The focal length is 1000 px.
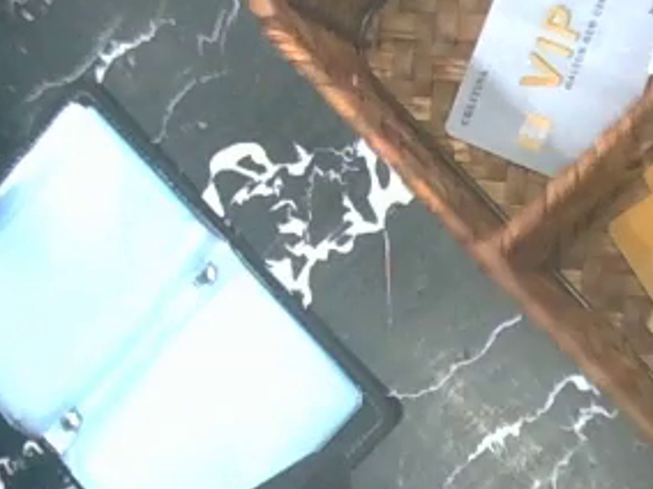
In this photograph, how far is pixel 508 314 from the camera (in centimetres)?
31.9

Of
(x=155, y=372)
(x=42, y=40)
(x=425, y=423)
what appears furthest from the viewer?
(x=42, y=40)

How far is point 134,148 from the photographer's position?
36.6 centimetres

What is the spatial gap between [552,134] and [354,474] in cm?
13.0

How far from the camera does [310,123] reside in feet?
1.135

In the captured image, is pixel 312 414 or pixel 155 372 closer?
pixel 312 414

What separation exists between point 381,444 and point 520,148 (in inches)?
4.23

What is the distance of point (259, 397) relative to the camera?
0.341 m

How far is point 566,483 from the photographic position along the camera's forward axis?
1.019 feet

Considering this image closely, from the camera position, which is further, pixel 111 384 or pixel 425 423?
pixel 111 384

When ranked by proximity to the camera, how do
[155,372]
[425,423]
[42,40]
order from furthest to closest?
[42,40] → [155,372] → [425,423]

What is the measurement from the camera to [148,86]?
1.207 feet

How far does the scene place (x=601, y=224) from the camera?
305 mm

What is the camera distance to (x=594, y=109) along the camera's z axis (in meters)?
0.306

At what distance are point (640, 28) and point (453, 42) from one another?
0.059 metres

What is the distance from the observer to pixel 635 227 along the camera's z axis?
29.9cm

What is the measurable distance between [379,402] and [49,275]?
12.0 cm

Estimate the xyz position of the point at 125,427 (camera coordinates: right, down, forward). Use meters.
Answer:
(-0.065, 0.062, 0.359)

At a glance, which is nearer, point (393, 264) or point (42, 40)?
point (393, 264)

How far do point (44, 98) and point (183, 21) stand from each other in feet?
0.186

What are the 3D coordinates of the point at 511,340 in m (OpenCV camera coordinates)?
(0.059, 0.030, 0.319)

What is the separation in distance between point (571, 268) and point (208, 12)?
0.488 ft

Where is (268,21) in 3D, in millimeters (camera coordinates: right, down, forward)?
(-12, -54, 261)
